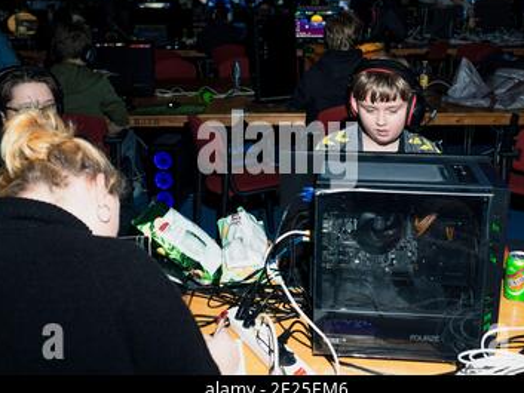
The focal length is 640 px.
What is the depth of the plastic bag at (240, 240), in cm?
189.4
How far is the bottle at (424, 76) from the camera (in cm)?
495.7
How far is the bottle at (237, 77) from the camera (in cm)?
499.2
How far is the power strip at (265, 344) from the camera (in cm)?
147.0
